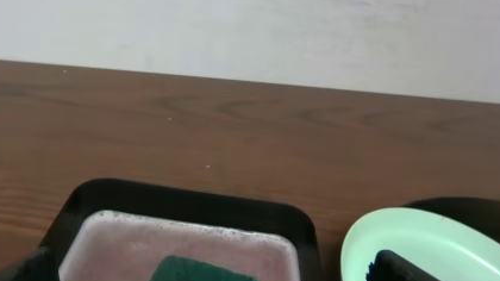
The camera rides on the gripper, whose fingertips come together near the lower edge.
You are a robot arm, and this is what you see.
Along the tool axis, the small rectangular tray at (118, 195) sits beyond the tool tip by 188 millimeters.
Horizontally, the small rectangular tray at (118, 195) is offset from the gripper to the left.
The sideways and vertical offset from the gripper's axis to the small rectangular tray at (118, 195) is 78 millimeters to the left and 111 millimeters down.
